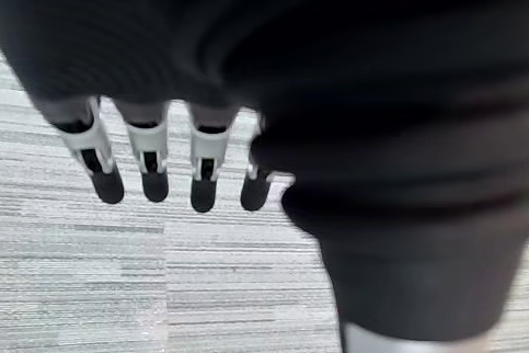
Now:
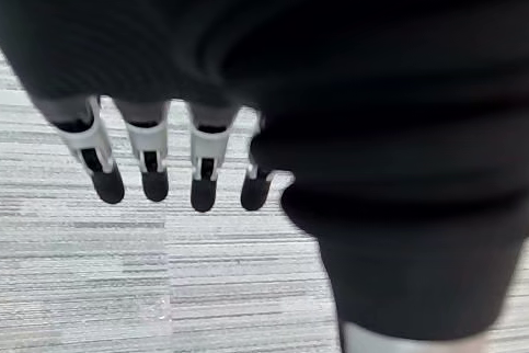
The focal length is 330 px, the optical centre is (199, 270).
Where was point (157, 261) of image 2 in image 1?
[155, 266]
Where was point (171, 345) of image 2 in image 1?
[166, 350]
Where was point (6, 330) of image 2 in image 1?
[1, 330]
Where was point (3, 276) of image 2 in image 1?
[1, 276]
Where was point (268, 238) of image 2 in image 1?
[264, 247]
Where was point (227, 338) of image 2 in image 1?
[221, 344]
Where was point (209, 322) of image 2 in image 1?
[204, 328]
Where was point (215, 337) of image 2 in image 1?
[209, 342]
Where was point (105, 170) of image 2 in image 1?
on the gripper
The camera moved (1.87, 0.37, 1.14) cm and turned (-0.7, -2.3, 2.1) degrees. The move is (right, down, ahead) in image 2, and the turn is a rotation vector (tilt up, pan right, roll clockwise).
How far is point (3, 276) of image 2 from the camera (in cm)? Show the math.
Same point in image 1: (1, 276)
Lens distortion: small
With the camera's turn undone = (1, 276) rotated by (0.7, 2.3, -2.1) degrees = (19, 279)
Parallax in x = 19 − 3 = 16 px
Pixels from centre = 19 − 199 = -180 px
Depth = (focal length × move right − pixels from centre × move ahead) ÷ parallax = (330 × 1.87 − (-180) × 1.14) ÷ 16 = (617.1 − (-205.2)) ÷ 16 = 822.3 ÷ 16 = 51.4 cm
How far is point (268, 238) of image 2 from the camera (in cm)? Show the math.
Same point in image 1: (264, 247)
Lens distortion: small
With the camera's turn undone = (264, 247) rotated by (0.7, 2.3, -2.1) degrees = (277, 240)
Parallax in x = 277 − 268 = 9 px, too small to triangulate
Depth by eye ≈ 62.2 cm
